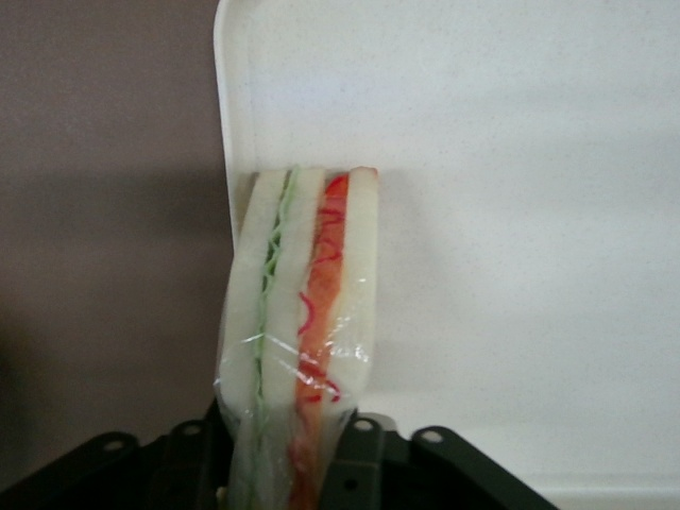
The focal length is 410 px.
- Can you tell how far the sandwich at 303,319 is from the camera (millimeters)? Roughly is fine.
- 119 millimetres
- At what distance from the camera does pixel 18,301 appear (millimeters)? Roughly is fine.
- 202 millimetres
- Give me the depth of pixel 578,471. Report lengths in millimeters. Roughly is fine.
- 225 millimetres
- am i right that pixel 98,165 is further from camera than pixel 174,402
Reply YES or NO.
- NO
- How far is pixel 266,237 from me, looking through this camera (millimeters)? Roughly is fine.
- 137 millimetres
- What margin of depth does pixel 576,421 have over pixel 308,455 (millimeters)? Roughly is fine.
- 111 millimetres
